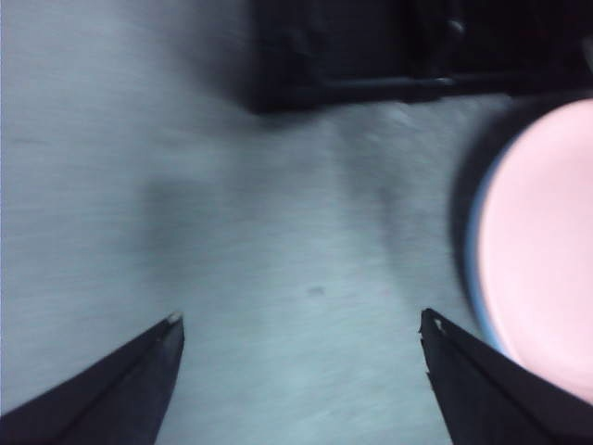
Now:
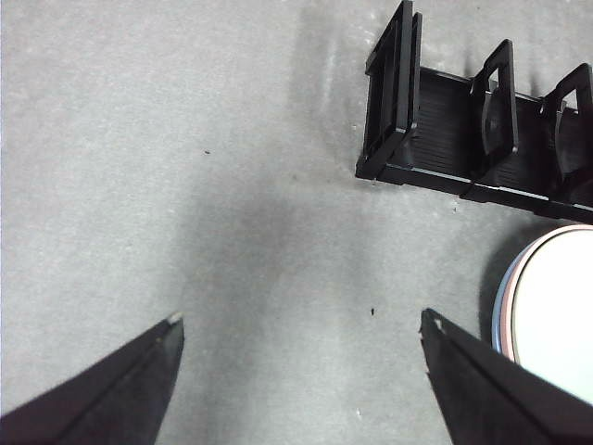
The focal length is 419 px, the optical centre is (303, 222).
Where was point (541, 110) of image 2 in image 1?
out of view
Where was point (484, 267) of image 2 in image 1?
[449, 190]
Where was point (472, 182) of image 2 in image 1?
[413, 79]
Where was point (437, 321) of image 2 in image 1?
on the gripper
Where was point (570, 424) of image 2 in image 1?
on the gripper
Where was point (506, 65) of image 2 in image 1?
out of view
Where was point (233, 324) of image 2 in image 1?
hidden
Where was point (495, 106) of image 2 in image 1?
out of view
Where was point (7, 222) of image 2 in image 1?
out of view
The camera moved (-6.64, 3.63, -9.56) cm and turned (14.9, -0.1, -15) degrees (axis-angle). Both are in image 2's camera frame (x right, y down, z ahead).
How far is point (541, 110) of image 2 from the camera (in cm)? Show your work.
Match in image 1: out of view, so can't triangulate
Estimated depth ≈ 41.3 cm
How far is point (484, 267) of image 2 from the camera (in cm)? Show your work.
Match in image 1: (449, 190)
Lens distortion: small
Corrected for the turn = (449, 190) rotated by (-14.9, 0.1, 15) degrees = (443, 339)
Disparity in y = 339 − 267 = 72 px
Pixels from centre = 339 − 222 = 117 px
Depth = (focal length × move down − pixels from centre × move ahead) / disparity = (419 × 3.63 − 117 × (-9.56)) / 72 = (1520.97 − (-1118.52)) / 72 = 2639.49 / 72 = 36.7 cm
